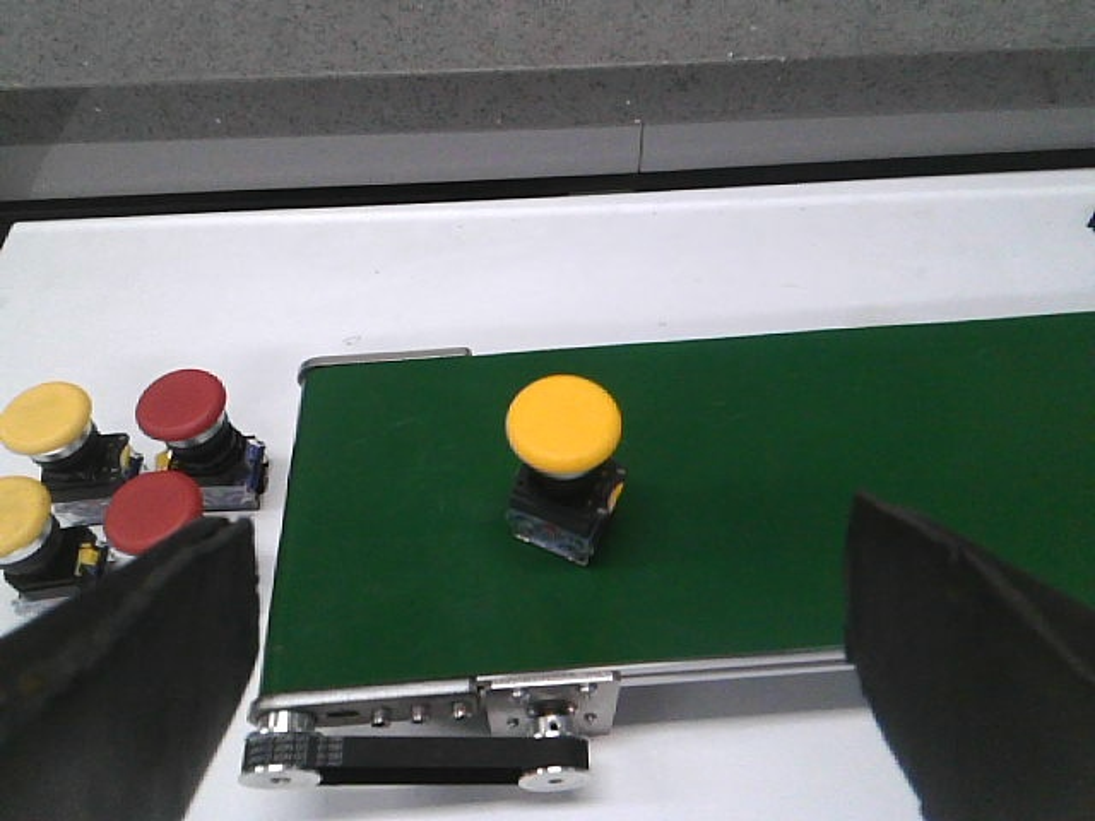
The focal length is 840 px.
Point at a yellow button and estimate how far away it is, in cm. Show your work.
Position in the image: (565, 426)
Endpoints: (507, 425), (620, 425)
Apparent span = 620 - 507 = 113 px
Actual span ~ 3.8 cm
Distance = focal length * actual span / apparent span = 840 * 3.8 / 113 = 28.2 cm
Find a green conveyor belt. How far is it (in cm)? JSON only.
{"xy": [964, 419], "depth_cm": 36.0}
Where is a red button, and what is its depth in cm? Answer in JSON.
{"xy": [154, 505], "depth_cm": 33.5}
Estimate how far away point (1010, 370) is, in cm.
37.5
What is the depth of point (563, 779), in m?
0.31
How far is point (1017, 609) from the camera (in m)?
0.07
